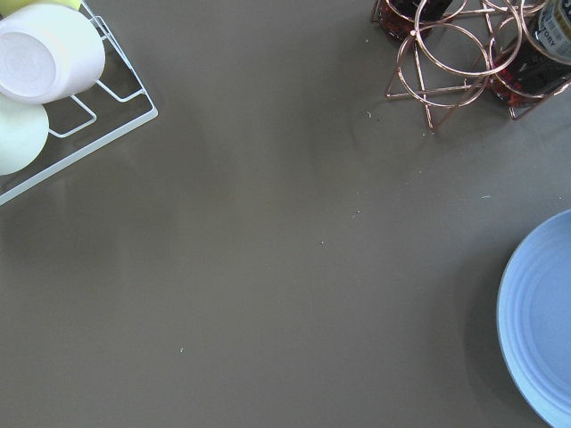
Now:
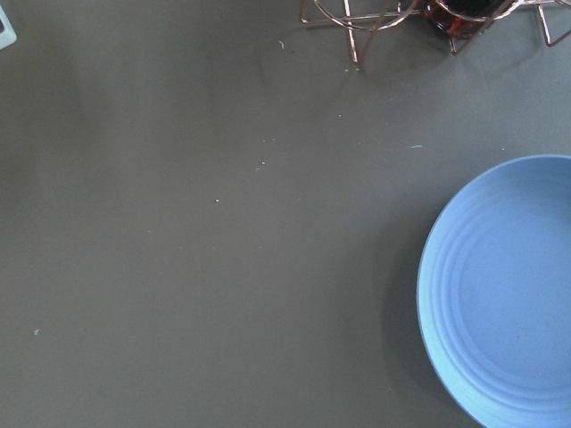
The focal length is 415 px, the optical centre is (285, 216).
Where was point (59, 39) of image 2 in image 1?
[192, 114]
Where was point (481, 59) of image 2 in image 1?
[536, 122]
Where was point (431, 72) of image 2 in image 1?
[495, 134]
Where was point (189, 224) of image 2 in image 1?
[300, 262]
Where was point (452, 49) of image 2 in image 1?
[512, 115]
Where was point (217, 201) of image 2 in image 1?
[322, 243]
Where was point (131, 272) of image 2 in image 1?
[254, 302]
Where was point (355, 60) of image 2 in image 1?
[431, 125]
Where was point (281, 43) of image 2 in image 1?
[368, 113]
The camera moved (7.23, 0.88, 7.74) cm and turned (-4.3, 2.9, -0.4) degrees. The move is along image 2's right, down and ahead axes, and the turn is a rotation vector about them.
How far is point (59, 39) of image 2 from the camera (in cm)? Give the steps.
In image 1: (192, 114)
Lens distortion: small
With the camera's turn undone = (192, 114) rotated by (4.3, -2.9, 0.4) degrees = (168, 78)
Parallax in x = 168 − 59 = 109 px
Pixels from centre = 168 − 285 = -117 px
Depth = (focal length × move right − pixels from centre × move ahead) / parallax = (415 × 7.23 − (-117) × 7.74) / 109 = (3000.45 − (-905.58)) / 109 = 3906.03 / 109 = 35.8 cm
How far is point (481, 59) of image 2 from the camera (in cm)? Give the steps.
In image 1: (536, 122)
Lens distortion: small
With the camera's turn undone = (536, 122) rotated by (4.3, -2.9, 0.4) degrees = (513, 94)
Parallax in y = 94 − 59 = 35 px
Pixels from centre = 94 − 216 = -122 px
Depth = (focal length × move down − pixels from centre × move ahead) / parallax = (415 × 0.88 − (-122) × 7.74) / 35 = (365.2 − (-944.28)) / 35 = 1309.48 / 35 = 37.4 cm
